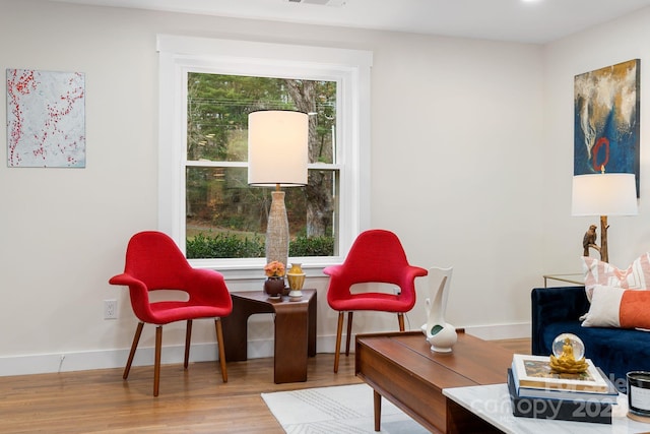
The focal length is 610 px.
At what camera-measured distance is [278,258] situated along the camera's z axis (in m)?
4.05

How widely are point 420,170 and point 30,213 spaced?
2778mm

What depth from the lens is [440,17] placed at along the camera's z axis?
14.1 ft

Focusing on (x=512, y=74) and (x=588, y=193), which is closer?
(x=588, y=193)

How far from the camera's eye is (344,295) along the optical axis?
13.8 feet

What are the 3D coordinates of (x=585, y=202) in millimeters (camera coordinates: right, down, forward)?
(1612, -88, 3777)

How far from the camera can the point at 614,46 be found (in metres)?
4.32

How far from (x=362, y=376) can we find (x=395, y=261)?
152cm

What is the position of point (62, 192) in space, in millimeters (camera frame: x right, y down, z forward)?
(-1710, -159, 3975)

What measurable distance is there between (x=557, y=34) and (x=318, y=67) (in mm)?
1873

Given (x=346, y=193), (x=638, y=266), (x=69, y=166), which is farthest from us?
(x=346, y=193)

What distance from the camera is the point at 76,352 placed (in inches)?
157

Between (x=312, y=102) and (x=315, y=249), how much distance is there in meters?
1.13

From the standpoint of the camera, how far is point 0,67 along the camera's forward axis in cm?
386

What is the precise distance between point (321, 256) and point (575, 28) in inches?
101

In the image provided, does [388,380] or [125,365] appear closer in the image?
[388,380]

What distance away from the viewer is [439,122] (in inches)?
188

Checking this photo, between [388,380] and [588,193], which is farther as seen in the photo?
[588,193]

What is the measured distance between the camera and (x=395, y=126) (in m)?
4.67

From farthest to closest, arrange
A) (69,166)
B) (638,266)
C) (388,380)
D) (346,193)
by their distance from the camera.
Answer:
1. (346,193)
2. (69,166)
3. (638,266)
4. (388,380)

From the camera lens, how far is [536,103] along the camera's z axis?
5.04 metres

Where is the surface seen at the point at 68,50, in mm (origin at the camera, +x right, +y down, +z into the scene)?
(-1672, -1086, 3980)

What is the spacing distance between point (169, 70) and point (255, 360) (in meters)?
2.08
